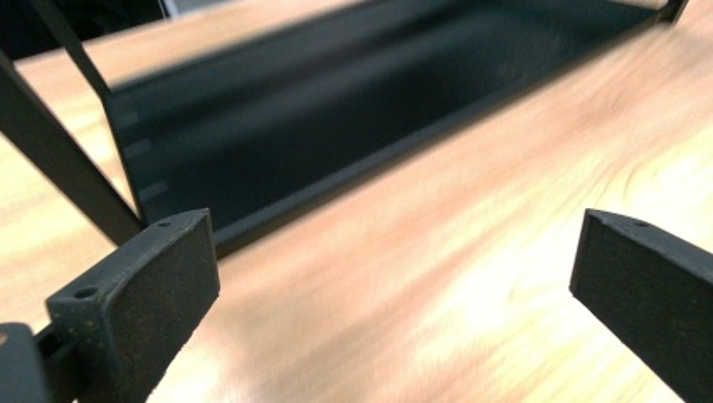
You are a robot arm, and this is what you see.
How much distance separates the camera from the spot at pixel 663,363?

Approximately 7.4 cm.

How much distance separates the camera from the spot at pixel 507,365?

Approximately 17.3 cm.

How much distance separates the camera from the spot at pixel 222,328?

Approximately 19.6 cm.

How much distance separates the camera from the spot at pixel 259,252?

Approximately 23.2 cm.

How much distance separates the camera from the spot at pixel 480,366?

Approximately 17.4 cm.

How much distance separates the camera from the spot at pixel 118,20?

Approximately 167.9 cm.

